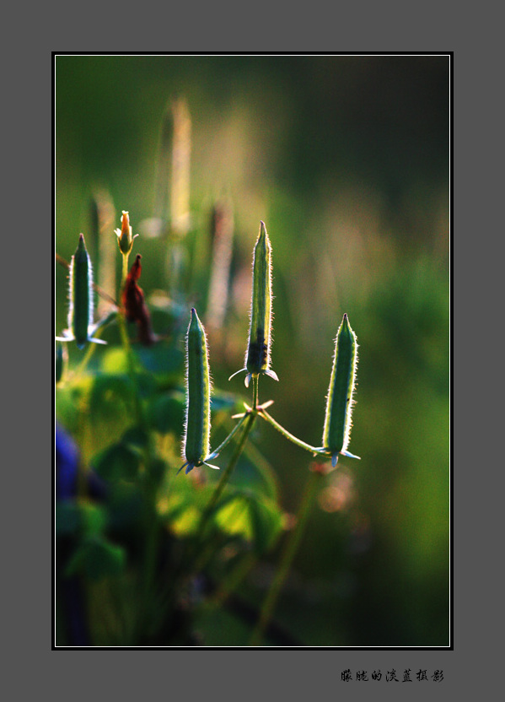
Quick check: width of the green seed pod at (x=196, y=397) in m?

about 0.002 meters

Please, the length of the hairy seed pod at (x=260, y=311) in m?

about 0.016 meters

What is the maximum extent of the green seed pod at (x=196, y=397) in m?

about 0.016 meters

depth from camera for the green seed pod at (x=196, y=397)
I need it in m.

about 0.097 meters

